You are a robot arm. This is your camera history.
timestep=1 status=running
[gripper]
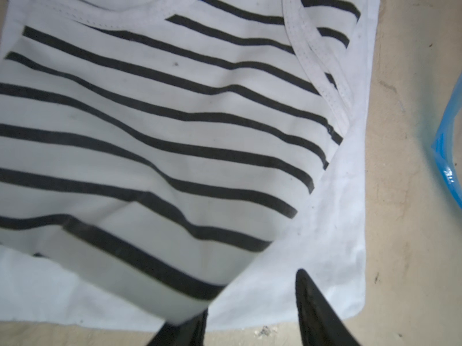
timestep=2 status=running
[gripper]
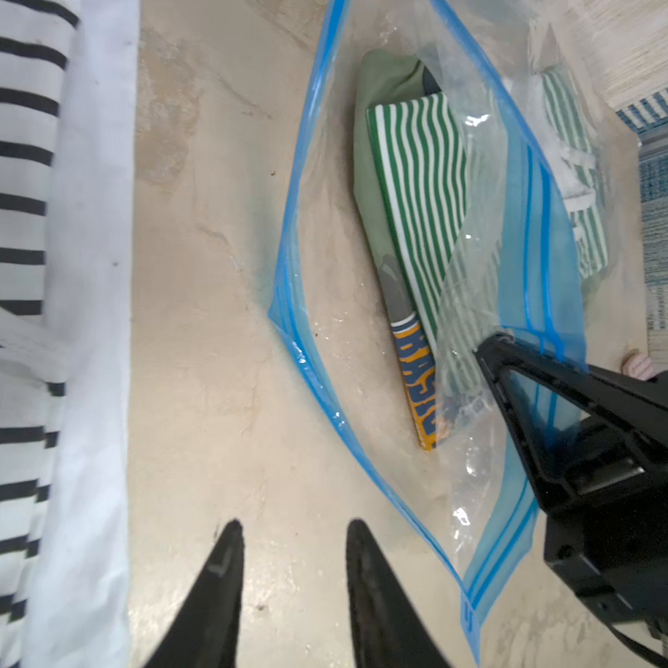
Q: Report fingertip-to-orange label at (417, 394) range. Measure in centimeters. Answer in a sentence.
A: The fingertips are 18.2 centimetres from the orange label at (417, 394).
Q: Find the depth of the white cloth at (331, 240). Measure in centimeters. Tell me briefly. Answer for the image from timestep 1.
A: 13.7 centimetres from the camera.
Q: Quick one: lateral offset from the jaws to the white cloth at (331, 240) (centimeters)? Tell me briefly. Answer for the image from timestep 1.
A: Approximately 5.5 centimetres to the right.
